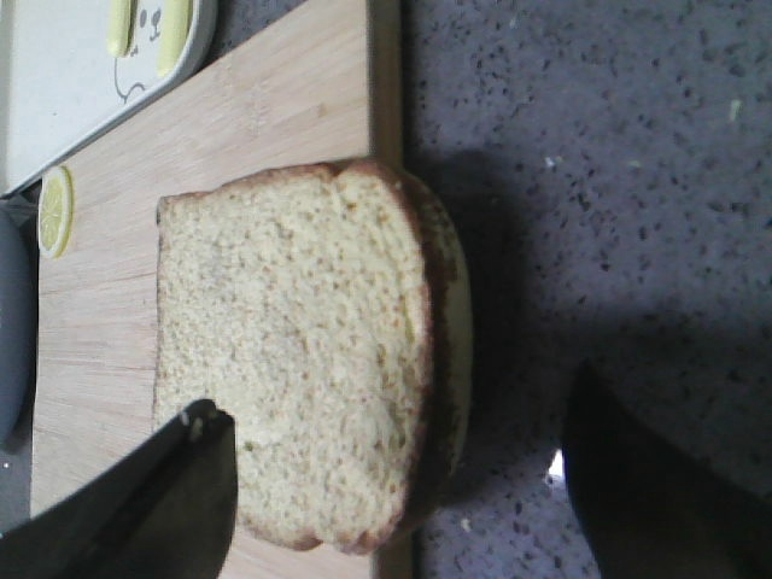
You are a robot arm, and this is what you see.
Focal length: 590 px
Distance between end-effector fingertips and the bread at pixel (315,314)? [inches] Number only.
2.3

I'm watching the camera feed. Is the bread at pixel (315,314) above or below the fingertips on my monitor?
above

